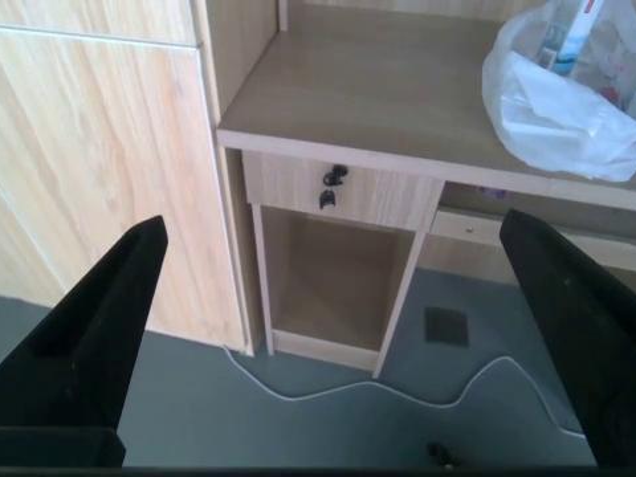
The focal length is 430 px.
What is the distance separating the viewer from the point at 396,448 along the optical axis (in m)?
0.939

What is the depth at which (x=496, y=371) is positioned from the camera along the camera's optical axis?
106.1 centimetres

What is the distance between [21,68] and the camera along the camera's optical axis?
557 mm

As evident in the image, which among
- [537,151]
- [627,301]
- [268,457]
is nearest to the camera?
[627,301]

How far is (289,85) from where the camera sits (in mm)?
652

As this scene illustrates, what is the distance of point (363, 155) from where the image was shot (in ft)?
1.862

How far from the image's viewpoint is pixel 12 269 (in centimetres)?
92.2

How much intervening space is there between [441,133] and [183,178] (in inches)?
14.64

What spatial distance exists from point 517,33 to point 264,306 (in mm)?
632

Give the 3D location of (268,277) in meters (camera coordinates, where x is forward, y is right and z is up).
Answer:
(0.837, -0.097, -0.080)

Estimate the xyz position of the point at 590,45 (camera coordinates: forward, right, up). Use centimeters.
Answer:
(67.8, 39.9, 28.3)

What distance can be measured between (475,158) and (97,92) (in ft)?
1.632

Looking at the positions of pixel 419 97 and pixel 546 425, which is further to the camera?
pixel 546 425

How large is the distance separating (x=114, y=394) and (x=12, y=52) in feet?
2.064

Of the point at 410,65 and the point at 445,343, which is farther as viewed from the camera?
the point at 445,343

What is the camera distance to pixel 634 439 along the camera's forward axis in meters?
0.085

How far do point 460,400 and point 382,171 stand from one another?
672 millimetres

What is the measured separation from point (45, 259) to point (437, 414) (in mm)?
913

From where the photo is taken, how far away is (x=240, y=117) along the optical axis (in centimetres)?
59.6

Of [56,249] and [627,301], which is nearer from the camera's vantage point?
[627,301]

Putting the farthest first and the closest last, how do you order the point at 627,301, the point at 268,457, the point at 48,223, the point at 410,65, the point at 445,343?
the point at 445,343 > the point at 268,457 > the point at 48,223 > the point at 410,65 > the point at 627,301

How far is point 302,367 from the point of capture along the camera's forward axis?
3.402 feet

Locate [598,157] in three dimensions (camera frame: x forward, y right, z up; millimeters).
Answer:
(523, 319, 92)
